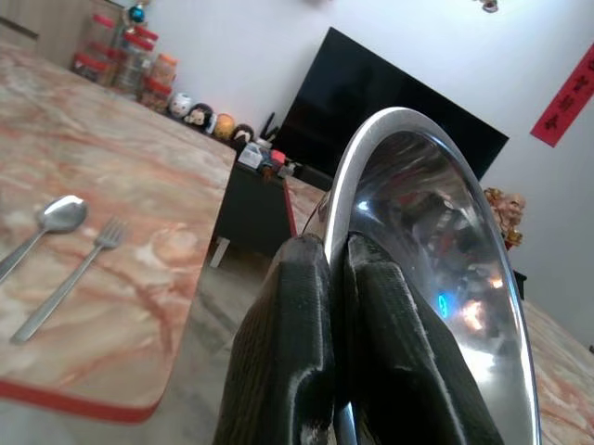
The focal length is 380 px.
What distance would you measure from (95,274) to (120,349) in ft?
0.291

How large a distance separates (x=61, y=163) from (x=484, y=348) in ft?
1.723

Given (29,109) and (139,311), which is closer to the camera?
(139,311)

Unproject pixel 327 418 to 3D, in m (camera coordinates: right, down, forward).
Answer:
(0.004, 0.030, 0.059)

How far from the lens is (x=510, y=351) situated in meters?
0.205

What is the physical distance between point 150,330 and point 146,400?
70mm

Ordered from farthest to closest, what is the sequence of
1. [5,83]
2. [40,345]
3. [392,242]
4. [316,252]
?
[5,83], [40,345], [392,242], [316,252]

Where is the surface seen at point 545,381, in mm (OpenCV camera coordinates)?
(418, 270, 646)

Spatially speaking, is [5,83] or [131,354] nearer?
[131,354]

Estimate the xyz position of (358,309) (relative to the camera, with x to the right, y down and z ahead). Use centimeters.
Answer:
(1.1, 1.6, 7.0)

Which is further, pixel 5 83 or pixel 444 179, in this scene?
pixel 5 83

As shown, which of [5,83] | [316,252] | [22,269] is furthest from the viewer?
[5,83]

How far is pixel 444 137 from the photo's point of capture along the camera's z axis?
184 mm

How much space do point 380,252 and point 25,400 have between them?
0.255 m

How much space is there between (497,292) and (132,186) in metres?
0.481

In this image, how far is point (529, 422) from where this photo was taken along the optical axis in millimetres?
186

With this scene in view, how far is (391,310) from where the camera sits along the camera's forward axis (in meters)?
0.065

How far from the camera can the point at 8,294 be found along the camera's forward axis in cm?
27.9

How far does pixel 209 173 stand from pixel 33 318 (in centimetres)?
50.8

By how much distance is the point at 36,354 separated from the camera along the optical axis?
24.9 cm

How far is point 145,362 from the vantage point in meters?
0.285

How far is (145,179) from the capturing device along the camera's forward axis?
57.7 centimetres

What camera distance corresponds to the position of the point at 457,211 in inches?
8.13
